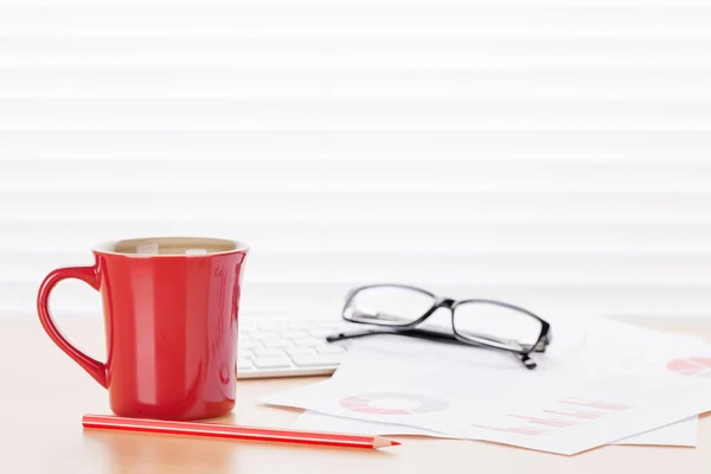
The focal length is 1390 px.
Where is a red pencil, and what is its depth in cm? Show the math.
Location: (234, 431)
Edges: (82, 420), (397, 443)
Size in the image = sqrt((397 - 82)^2 + (443 - 420)^2) = 316 px
True size ≈ 16.1 cm
Depth = focal length * true size / size in the image = 1390 * 16.1 / 316 = 70.8 cm
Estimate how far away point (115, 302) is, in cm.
73.5
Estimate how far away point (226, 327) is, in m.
0.749
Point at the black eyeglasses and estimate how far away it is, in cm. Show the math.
Location: (463, 320)
Edges: (345, 303), (551, 337)
Size in the image = sqrt((551 - 345)^2 + (337 - 303)^2) = 209 px
True size ≈ 14.7 cm
Depth = focal length * true size / size in the image = 1390 * 14.7 / 209 = 97.8 cm
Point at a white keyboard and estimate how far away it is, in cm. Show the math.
Location: (287, 346)
Edges: (237, 347), (347, 345)
Size in the image = sqrt((347 - 237)^2 + (347 - 345)^2) = 110 px
True size ≈ 7.1 cm
Depth = focal length * true size / size in the image = 1390 * 7.1 / 110 = 89.7 cm
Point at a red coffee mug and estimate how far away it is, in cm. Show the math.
Location: (162, 325)
Edges: (136, 239), (189, 417)
Size in the image = sqrt((189 - 136)^2 + (417 - 239)^2) = 186 px
True size ≈ 9.8 cm
Depth = focal length * true size / size in the image = 1390 * 9.8 / 186 = 73.2 cm
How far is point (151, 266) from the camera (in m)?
0.723
